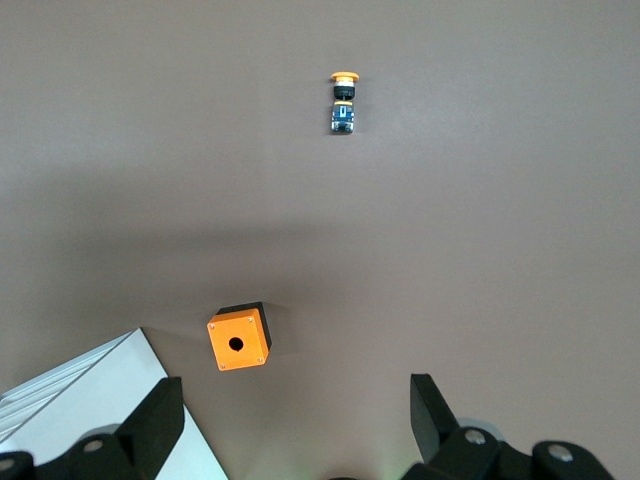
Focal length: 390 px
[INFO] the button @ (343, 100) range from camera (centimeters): 52
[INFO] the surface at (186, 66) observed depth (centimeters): 55
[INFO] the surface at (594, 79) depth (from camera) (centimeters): 53
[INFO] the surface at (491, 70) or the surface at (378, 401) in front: surface at (491, 70)
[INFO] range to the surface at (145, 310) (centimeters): 63
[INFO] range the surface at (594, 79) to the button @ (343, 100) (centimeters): 35
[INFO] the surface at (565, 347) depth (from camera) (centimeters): 60
